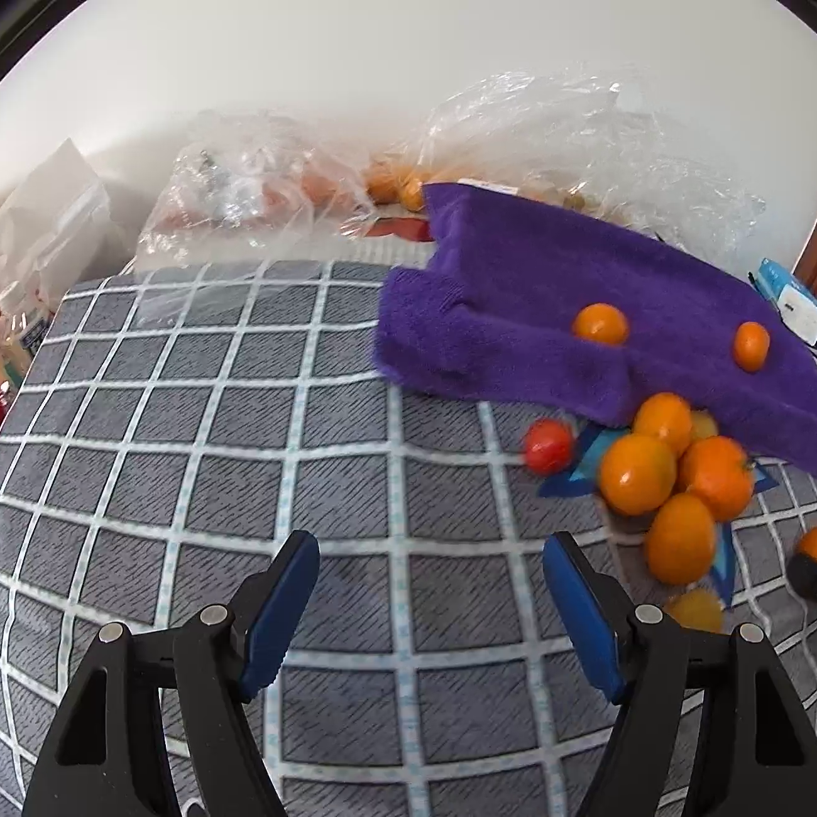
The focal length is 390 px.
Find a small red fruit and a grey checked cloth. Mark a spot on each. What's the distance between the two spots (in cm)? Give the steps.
Small red fruit: pixel (548, 444), depth: about 14.6 cm
Grey checked cloth: pixel (154, 464), depth: about 13.4 cm
Offset in the image plane: about 16.5 cm
Depth offset = 14.6 - 13.4 = 1.2 cm
Distance = sqrt(offset in the image plane^2 + depth offset^2) = sqrt(16.5^2 + 1.2^2) = 16.5 cm
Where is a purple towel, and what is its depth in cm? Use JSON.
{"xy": [482, 324], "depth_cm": 15.3}
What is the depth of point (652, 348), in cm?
22.2
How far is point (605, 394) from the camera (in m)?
0.161
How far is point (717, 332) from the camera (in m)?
0.261
